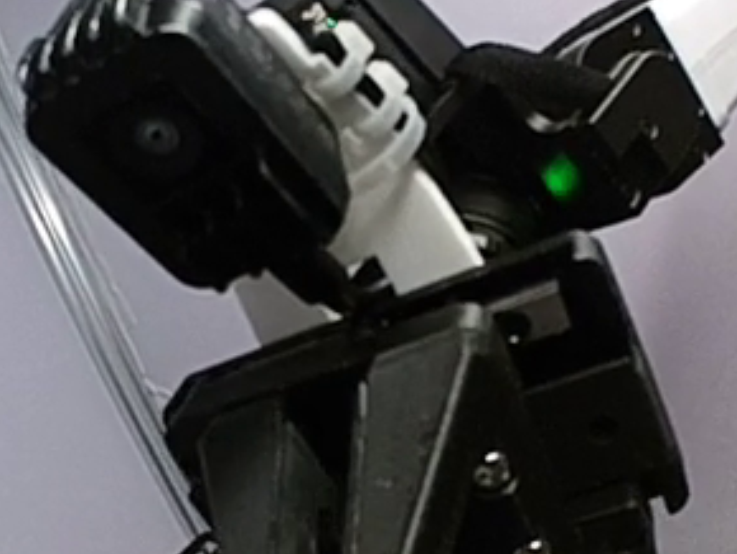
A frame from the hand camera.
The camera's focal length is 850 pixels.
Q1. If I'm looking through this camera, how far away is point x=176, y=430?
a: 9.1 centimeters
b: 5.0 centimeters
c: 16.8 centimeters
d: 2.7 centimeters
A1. c

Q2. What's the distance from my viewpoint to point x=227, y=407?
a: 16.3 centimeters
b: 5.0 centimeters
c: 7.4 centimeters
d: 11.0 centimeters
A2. a

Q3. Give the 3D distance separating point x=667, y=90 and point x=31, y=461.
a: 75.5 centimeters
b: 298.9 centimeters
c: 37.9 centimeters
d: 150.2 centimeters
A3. a

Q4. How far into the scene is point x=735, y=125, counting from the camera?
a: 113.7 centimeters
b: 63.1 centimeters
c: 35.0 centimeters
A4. b

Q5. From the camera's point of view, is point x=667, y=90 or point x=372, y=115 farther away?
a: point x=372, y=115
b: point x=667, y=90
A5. b

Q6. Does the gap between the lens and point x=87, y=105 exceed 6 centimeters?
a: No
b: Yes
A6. b

